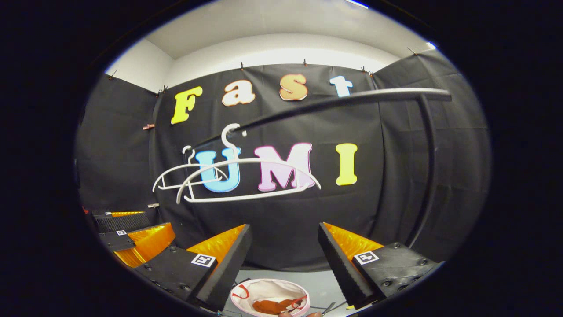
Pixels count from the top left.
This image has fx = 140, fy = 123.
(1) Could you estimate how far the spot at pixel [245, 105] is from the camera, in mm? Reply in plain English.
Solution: From the lens, the spot at pixel [245, 105] is about 854 millimetres away.
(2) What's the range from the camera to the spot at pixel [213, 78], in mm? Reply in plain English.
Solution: The z-distance from the camera to the spot at pixel [213, 78] is 836 millimetres.
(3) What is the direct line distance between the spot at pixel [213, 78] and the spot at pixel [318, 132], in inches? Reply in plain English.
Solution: Going straight from the spot at pixel [213, 78] to the spot at pixel [318, 132] covers 37.4 inches.
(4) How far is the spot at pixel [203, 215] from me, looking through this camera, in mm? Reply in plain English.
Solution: The depth of the spot at pixel [203, 215] is 821 millimetres.
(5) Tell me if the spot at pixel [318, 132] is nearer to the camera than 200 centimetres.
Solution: yes
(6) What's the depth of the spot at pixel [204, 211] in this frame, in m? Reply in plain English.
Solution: The camera sees the spot at pixel [204, 211] at a depth of 0.822 metres.
